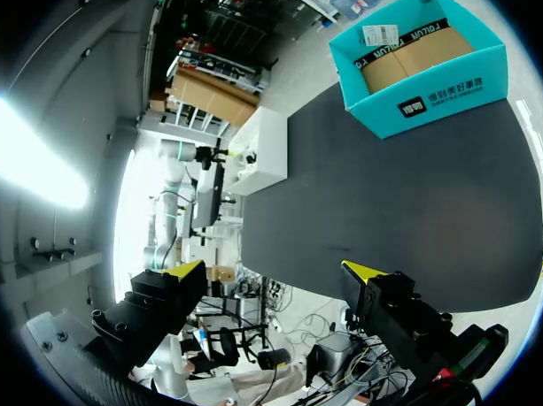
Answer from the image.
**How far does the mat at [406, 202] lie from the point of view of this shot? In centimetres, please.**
33.4 centimetres

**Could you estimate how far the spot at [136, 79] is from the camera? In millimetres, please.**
2736 millimetres

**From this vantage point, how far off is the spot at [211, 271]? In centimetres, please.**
302.0 centimetres

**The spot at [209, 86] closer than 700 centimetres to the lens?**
Yes

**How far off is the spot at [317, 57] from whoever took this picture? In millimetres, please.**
1915 millimetres

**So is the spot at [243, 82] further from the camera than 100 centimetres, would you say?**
Yes

